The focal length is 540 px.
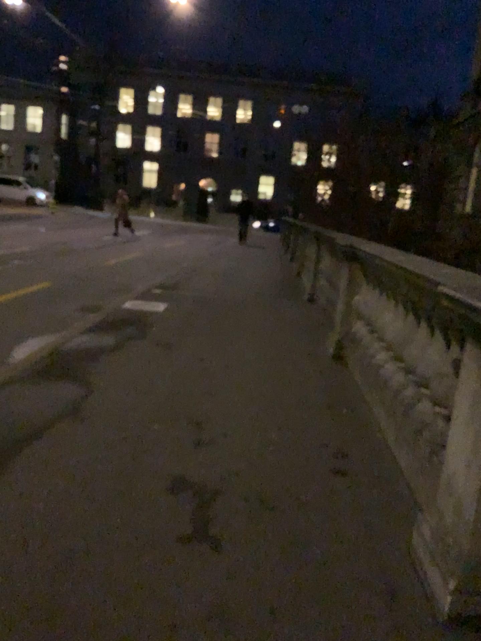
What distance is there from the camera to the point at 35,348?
4.73m

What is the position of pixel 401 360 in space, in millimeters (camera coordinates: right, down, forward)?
(968, 283, 3225)

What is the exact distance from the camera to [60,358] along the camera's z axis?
4398mm

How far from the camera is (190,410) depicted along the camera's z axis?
135 inches

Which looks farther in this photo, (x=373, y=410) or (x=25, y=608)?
(x=373, y=410)

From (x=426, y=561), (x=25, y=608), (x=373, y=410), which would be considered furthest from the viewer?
(x=373, y=410)

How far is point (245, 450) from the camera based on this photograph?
115 inches

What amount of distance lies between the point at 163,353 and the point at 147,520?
2.53 meters

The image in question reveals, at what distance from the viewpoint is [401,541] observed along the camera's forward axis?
2.19 meters

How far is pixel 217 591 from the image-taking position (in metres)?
1.84

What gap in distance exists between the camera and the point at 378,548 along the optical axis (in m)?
2.14

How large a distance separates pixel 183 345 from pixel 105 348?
2.26ft

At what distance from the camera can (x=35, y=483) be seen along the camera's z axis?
2.44 meters

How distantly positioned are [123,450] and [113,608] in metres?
1.12

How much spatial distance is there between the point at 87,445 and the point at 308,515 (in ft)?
4.02

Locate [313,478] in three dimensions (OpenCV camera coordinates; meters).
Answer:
(0.36, 0.82, 2.66)

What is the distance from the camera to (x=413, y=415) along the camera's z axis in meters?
2.81

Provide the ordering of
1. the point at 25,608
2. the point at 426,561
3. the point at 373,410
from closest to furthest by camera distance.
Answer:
1. the point at 25,608
2. the point at 426,561
3. the point at 373,410

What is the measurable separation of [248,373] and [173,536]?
2.21 metres

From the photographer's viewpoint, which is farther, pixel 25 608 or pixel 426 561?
pixel 426 561

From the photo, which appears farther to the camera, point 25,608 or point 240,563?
point 240,563

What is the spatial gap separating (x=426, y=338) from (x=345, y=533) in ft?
3.74

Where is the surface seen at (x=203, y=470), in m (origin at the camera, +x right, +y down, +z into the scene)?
(-0.18, 0.78, 2.65)
